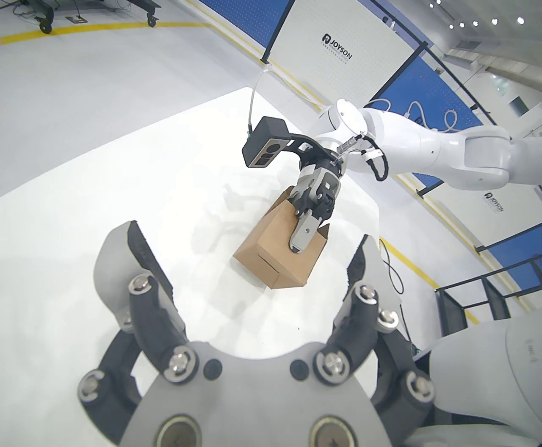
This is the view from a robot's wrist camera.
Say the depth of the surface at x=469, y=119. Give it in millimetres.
2071mm
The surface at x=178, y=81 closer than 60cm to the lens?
Nope
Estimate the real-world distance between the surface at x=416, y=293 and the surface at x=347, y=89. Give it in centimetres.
242.0cm
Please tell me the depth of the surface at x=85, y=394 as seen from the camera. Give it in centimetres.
5.8cm
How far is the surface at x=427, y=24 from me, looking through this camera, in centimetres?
328.8cm
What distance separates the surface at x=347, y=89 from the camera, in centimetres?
245.5cm
